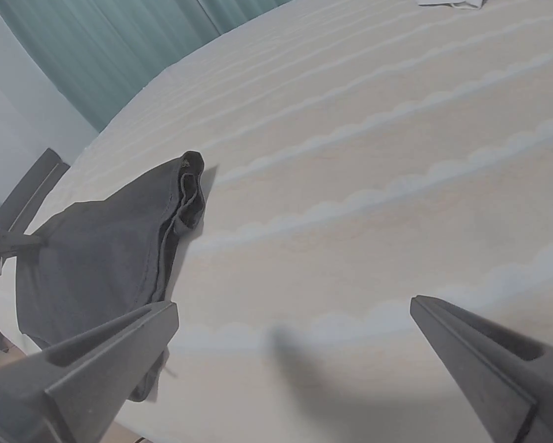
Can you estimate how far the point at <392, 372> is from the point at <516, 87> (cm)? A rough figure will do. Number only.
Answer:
22
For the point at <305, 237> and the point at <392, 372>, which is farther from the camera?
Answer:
point at <305, 237>
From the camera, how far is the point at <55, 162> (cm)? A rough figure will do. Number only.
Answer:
178
